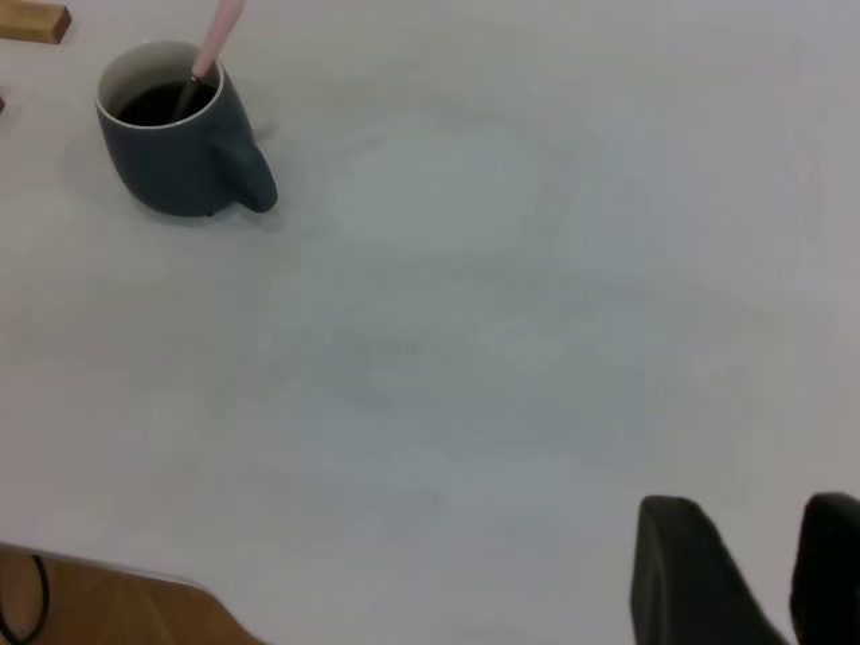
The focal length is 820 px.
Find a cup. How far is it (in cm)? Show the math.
Position in the image: (175, 156)
Edge pixels: (141, 46), (211, 214)
Size in pixels = √((211 − 141)² + (214 − 46)²) = 182 px
Real size ≈ 11.7 cm
Depth = focal length × real size / size in pixels = 820 × 11.7 / 182 = 52.7 cm
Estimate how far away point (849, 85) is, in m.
0.67
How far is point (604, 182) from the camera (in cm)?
60.9
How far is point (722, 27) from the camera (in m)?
0.70
